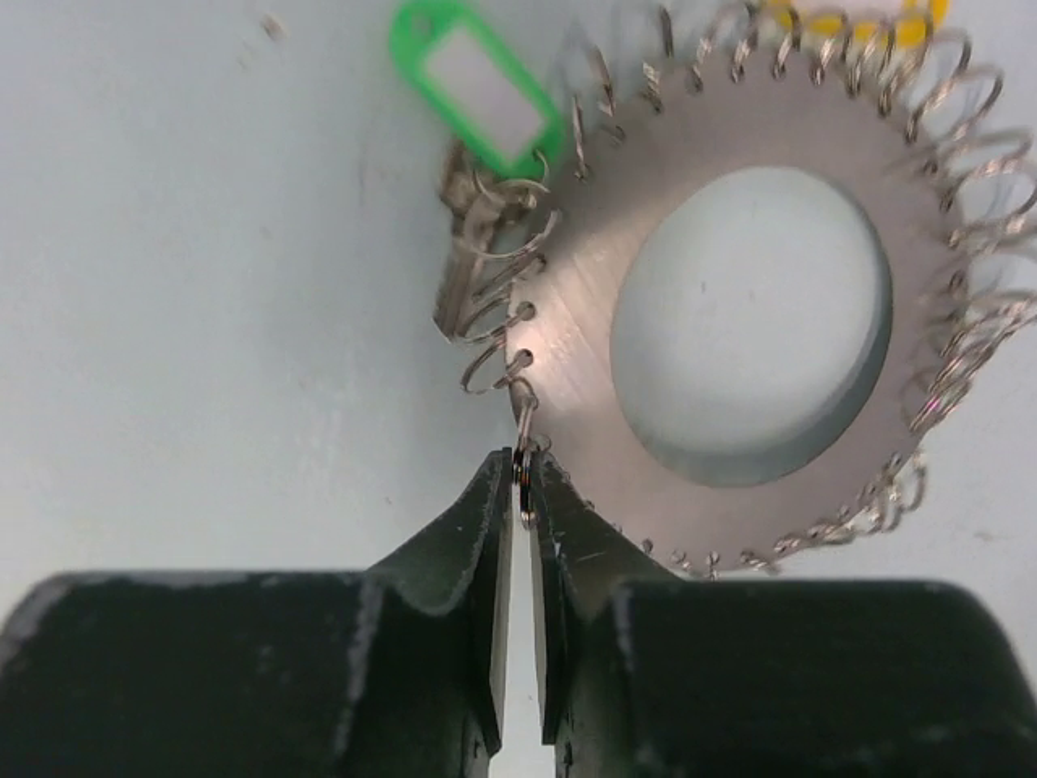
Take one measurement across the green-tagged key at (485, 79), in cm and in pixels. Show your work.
True size ~ 2.0 cm
Edge pixels: (443, 117), (512, 55)
Size in pixels = sqrt((512 - 443)**2 + (117 - 55)**2) = 93 px
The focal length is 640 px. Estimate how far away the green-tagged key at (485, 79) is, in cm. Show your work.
Distance = focal length * true size / size in pixels = 640 * 2.0 / 93 = 13.8 cm
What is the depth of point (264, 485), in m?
0.181
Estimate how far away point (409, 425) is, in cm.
18.0
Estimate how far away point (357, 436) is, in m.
0.179
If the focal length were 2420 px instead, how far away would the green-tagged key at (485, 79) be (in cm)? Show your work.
Distance = focal length * true size / size in pixels = 2420 * 2.0 / 93 = 52.0 cm
